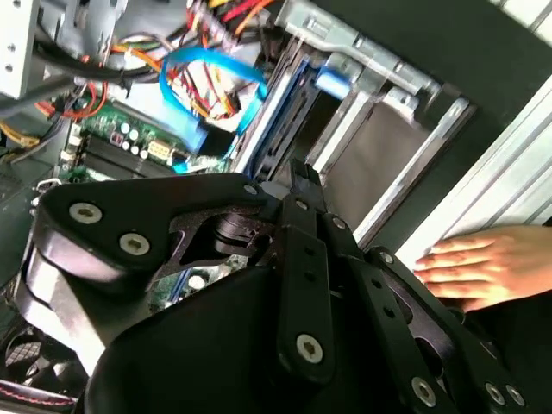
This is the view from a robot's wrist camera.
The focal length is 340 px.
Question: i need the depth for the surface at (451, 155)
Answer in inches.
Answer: 6.8 inches

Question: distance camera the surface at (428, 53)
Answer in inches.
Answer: 5.8 inches

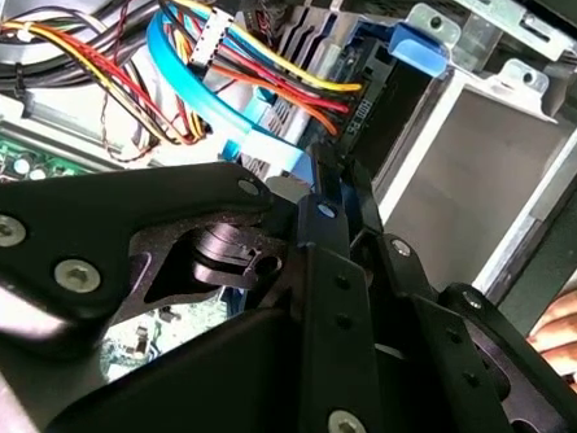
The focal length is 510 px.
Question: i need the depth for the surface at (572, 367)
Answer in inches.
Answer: 14.9 inches

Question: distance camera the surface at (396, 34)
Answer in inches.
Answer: 5.9 inches

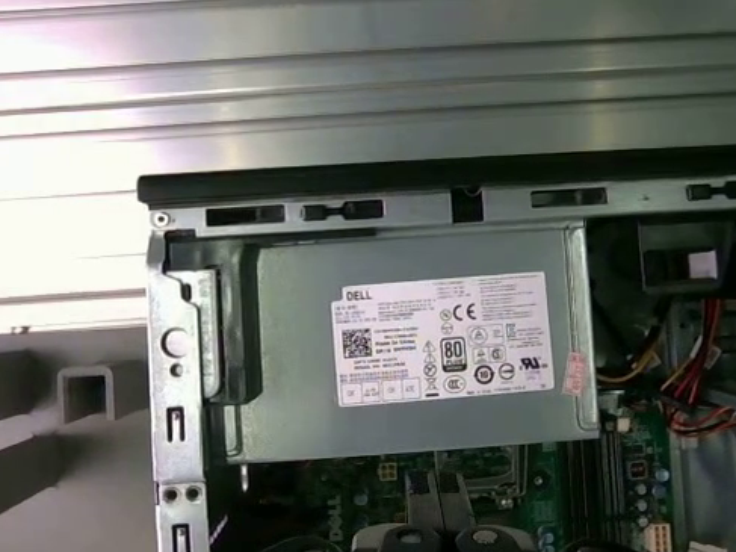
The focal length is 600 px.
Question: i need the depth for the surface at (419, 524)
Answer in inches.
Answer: 5.0 inches

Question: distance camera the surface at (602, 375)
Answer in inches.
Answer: 13.4 inches

